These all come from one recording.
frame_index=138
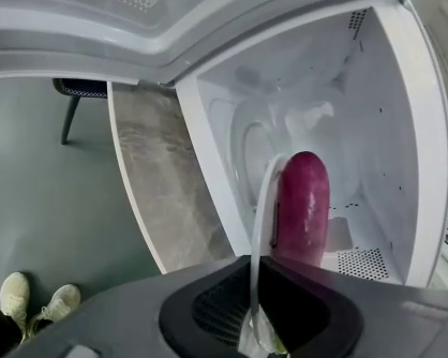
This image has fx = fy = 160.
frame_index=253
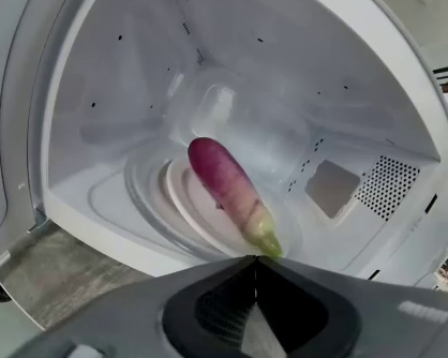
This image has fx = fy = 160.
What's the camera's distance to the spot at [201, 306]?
Somewhere near 0.061 metres.
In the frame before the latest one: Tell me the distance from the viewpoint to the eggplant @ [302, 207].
The camera is 0.111 metres from the eggplant @ [302, 207].
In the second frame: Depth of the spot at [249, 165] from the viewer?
Maybe 0.370 metres.
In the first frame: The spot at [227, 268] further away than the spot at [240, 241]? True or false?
false
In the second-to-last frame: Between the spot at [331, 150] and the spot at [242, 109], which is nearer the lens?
Going with the spot at [242, 109].
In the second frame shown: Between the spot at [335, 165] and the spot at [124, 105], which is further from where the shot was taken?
The spot at [335, 165] is farther.
